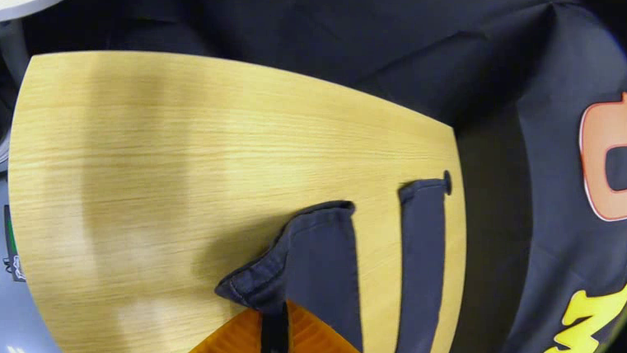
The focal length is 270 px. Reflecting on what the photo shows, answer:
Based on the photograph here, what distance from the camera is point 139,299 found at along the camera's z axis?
11.9cm

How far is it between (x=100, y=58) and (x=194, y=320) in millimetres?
217

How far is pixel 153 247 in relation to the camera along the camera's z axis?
133 mm

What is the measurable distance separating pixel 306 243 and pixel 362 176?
115 mm

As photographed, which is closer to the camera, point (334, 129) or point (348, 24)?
point (334, 129)

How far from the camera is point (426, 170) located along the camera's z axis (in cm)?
42.5

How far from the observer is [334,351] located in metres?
0.084

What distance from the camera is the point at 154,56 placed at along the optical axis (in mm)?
147

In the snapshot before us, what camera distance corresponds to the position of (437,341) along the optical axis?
0.467 meters

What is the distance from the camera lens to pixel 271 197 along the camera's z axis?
201 millimetres

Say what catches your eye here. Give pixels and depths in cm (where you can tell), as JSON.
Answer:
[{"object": "black booth wall", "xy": [381, 5]}, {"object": "wooden table", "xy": [150, 170], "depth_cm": 13.9}]

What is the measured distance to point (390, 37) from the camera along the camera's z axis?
556mm

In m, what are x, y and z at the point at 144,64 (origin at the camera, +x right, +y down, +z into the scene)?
(-0.113, -0.093, 0.141)

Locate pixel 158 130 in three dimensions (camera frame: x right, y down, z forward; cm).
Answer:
(-9.8, -3.6, 14.6)

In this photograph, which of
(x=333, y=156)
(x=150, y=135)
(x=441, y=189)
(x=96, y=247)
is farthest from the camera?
(x=441, y=189)

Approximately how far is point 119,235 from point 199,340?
0.101m

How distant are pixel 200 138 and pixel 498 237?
670mm

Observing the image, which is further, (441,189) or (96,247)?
(441,189)
